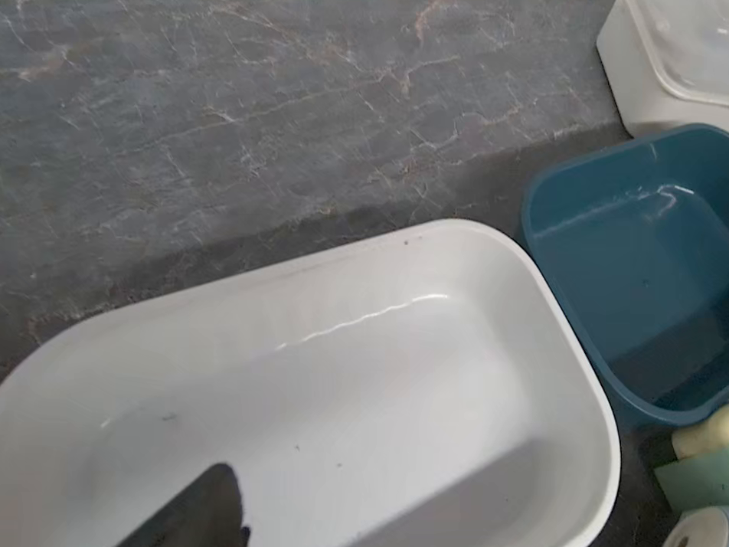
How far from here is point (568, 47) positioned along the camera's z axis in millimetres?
474

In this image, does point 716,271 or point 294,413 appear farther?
point 716,271

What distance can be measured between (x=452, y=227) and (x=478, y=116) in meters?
0.17

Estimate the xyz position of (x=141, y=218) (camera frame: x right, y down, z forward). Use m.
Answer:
(-0.124, -0.033, 0.339)

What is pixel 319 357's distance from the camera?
12.24 inches

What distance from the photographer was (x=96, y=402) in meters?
0.28

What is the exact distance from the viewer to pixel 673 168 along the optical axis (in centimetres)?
38.8

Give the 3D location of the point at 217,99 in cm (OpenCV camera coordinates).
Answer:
(-9.8, -11.6, 38.4)

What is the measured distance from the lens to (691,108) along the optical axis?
38.0cm

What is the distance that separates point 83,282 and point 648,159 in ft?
1.24

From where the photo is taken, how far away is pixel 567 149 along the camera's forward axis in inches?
16.29

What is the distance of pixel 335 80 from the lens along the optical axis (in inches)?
16.09

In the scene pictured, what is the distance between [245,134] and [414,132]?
121 mm

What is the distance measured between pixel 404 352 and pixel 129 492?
0.14 m

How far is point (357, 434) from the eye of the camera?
29.6 cm

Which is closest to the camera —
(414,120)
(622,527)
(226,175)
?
(622,527)

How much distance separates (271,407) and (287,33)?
0.906 ft

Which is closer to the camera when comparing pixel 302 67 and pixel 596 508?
pixel 596 508

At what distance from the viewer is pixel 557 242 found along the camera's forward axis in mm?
365

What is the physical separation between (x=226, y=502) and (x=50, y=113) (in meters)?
0.33

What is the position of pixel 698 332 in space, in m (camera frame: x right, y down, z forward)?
(0.249, 0.044, 0.346)

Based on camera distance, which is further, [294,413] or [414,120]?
[414,120]

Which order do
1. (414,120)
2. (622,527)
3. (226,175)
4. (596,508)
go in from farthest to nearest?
(414,120)
(226,175)
(622,527)
(596,508)
